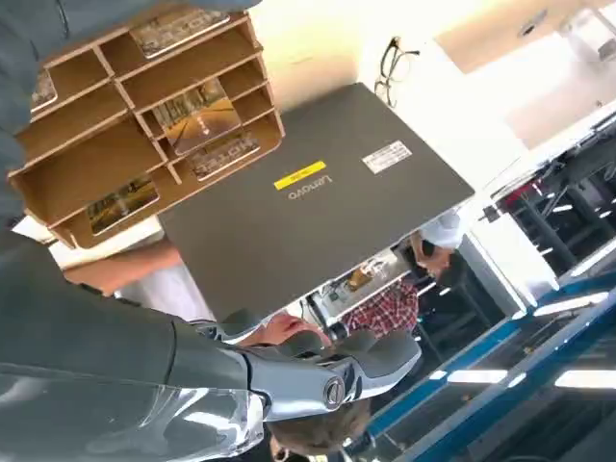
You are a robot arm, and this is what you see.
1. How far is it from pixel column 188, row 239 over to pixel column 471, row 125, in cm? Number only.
44.6
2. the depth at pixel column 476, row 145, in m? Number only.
0.634
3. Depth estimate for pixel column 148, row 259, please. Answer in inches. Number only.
26.8
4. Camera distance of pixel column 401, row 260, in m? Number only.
3.129
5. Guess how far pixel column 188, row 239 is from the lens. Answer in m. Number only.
0.482
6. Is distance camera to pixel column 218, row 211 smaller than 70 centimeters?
yep
